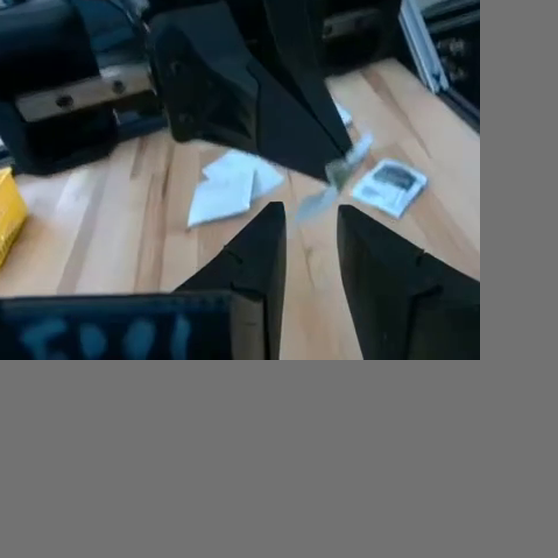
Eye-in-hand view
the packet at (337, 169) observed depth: 0.118 meters
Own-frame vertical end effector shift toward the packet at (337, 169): up
